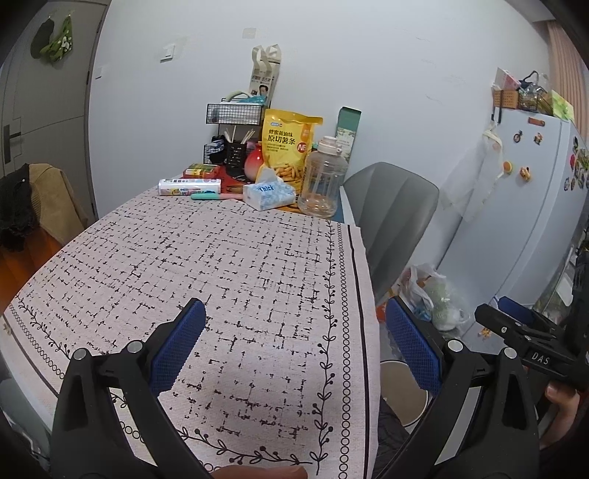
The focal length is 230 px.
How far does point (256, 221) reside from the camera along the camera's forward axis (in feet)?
1.874

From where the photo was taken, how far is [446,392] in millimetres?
44

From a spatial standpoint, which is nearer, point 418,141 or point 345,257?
point 345,257

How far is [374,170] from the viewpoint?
3.148 ft

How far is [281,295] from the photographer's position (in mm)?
371

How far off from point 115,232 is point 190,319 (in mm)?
500

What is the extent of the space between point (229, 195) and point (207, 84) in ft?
2.425

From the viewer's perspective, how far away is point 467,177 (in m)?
0.907

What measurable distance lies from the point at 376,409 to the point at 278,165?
73.6 cm

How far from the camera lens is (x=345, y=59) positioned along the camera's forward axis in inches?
30.70

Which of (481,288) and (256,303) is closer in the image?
(256,303)

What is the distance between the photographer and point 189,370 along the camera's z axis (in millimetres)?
224

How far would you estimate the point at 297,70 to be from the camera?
83.7 centimetres

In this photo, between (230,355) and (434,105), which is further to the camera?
(434,105)

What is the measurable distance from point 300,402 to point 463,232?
123.0 cm

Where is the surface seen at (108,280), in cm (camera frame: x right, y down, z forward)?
(-33.3, 7.9, 30.0)

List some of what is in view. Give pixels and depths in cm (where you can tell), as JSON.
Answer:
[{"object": "yellow snack bag", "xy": [289, 145], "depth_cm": 73.9}, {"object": "wipes tube", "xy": [190, 186], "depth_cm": 61.8}, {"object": "tissue pack", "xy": [269, 195], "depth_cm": 61.8}, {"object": "wire rack", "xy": [236, 114]}, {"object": "clear jug", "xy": [322, 178]}, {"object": "fridge", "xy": [534, 191]}]

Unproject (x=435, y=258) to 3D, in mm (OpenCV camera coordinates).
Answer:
(870, 135, 1203)
